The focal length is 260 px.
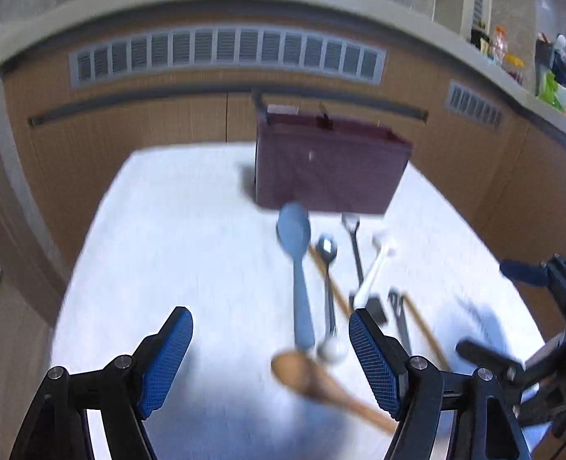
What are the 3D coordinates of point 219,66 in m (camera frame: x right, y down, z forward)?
(-0.103, -0.278, 0.358)

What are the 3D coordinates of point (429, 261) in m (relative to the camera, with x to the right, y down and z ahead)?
(0.181, 0.036, 0.274)

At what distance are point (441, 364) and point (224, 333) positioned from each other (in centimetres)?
19.3

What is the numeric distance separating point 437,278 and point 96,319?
1.156 ft

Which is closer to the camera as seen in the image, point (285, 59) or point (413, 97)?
point (285, 59)

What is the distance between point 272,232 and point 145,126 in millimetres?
333

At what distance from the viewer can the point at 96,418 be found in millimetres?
105

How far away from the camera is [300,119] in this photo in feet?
0.99

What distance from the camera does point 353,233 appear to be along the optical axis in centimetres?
29.5

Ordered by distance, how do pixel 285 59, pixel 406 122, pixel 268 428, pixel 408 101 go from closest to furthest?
pixel 268 428, pixel 285 59, pixel 408 101, pixel 406 122

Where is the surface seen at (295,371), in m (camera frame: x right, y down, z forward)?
(0.010, 0.100, 0.161)

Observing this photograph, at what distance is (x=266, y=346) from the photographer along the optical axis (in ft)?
0.58

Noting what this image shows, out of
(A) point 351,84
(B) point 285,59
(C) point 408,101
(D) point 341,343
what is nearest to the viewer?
(D) point 341,343

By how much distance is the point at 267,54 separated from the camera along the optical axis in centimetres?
36.0

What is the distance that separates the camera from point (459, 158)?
574 millimetres

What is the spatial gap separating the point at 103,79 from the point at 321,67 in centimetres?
39.4

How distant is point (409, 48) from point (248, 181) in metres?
0.43

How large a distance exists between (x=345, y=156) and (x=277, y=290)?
15.7 centimetres

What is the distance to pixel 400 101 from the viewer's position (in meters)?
0.45

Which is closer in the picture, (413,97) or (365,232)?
(365,232)

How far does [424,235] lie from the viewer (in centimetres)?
31.3

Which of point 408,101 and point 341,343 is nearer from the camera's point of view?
point 341,343

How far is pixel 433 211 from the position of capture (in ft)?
1.20
